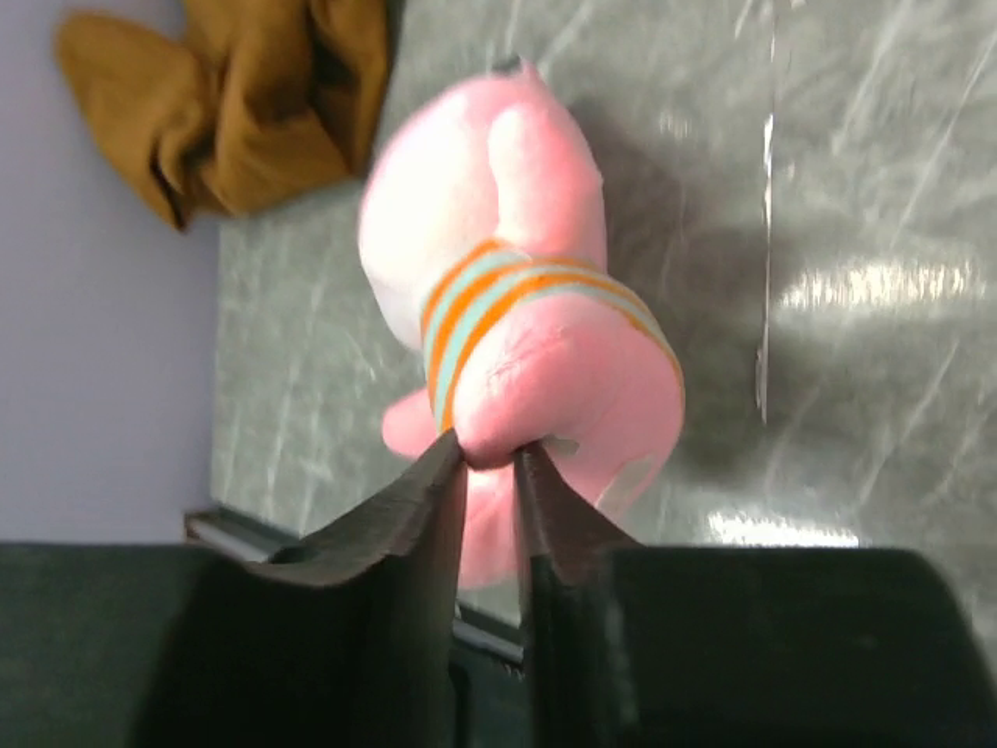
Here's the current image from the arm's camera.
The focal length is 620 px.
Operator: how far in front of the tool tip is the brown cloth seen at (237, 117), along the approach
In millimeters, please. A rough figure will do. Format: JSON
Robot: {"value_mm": 254}
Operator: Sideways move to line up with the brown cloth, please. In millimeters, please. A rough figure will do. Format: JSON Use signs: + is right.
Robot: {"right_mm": -154}
